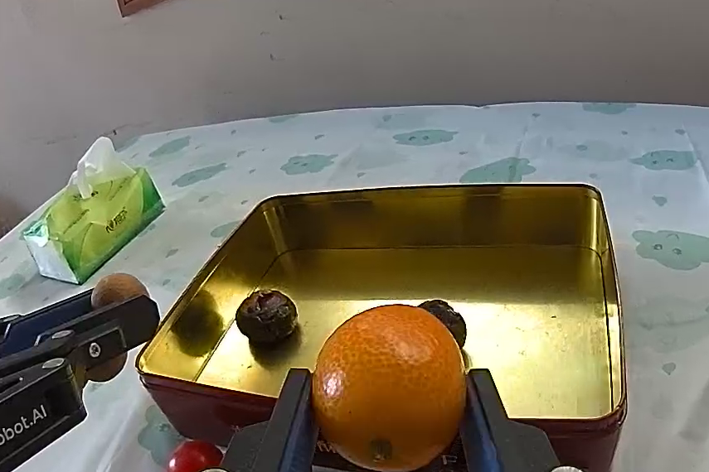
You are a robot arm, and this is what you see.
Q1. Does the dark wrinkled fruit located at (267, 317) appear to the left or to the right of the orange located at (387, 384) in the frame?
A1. left

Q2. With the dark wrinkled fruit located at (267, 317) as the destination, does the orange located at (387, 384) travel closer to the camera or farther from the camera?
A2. farther

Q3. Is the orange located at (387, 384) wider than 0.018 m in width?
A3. yes

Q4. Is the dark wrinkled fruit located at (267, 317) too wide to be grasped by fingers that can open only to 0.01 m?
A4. yes

